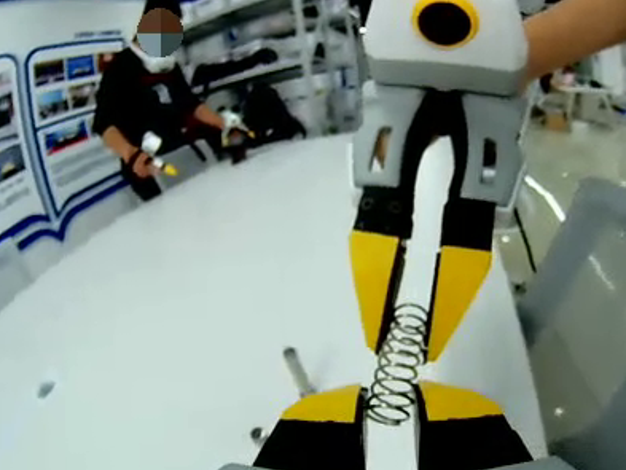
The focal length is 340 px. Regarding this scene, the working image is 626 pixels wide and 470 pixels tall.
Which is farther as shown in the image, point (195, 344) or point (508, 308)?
point (195, 344)

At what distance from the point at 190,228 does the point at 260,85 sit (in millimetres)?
1768

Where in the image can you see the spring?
[399, 362]

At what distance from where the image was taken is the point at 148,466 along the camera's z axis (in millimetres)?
234

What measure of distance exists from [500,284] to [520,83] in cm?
29.3

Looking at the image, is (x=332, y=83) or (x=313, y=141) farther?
(x=332, y=83)

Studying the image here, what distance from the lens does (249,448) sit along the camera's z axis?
0.805 ft

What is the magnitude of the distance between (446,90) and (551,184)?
2563mm

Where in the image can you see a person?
(156, 77)

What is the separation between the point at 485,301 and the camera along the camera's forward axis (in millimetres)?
337

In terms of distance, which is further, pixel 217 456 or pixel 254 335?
pixel 254 335

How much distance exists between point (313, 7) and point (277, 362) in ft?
10.006

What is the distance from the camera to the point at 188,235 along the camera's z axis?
767mm

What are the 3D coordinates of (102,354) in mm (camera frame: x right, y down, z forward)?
(-317, 170, 404)

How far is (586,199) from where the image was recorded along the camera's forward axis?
0.762ft

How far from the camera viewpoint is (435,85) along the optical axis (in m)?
0.143

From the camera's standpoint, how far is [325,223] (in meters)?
0.646

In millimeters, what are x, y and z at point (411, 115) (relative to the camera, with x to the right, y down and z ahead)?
(45, -57, 147)

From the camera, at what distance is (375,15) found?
12.0 centimetres

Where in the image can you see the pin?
(293,372)
